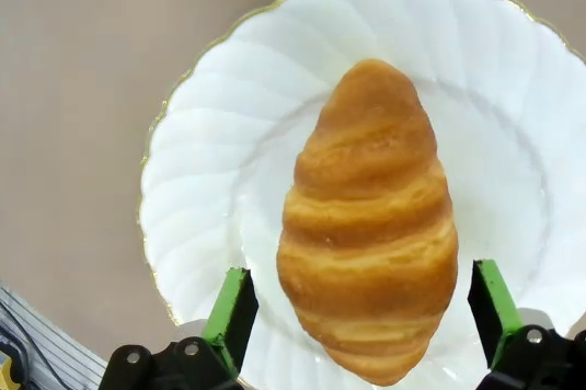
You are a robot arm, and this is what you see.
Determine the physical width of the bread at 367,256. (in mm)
62 millimeters
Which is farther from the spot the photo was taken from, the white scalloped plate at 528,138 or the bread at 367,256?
The white scalloped plate
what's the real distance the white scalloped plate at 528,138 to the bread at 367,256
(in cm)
8.2 centimeters
